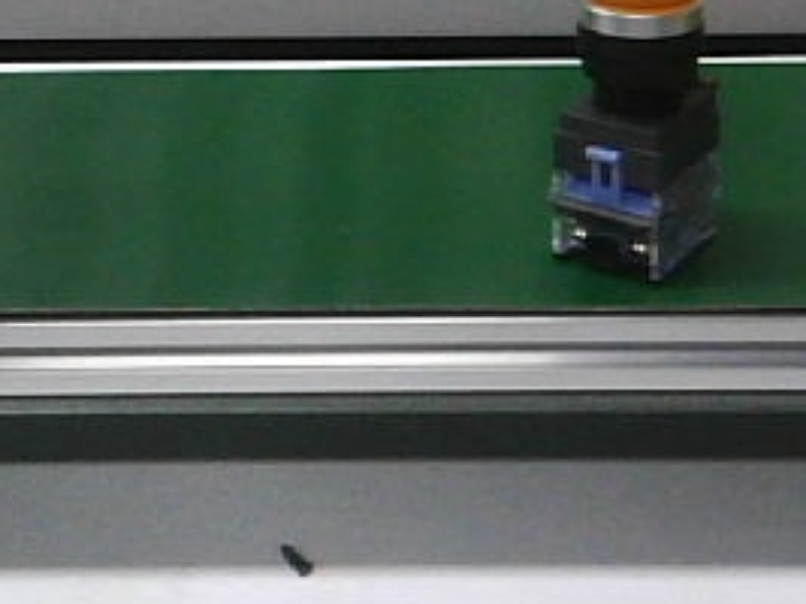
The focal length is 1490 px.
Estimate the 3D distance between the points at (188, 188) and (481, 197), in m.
0.078
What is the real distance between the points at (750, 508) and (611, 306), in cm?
7.7
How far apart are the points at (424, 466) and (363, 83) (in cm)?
12.7
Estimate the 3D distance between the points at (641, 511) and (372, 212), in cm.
10.3
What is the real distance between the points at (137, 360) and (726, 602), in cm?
14.9
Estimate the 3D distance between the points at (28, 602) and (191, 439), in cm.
7.1
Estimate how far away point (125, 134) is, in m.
0.429
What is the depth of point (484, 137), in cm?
42.8
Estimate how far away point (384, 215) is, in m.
0.382
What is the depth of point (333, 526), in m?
0.374
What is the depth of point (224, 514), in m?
0.381
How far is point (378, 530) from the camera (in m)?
0.374
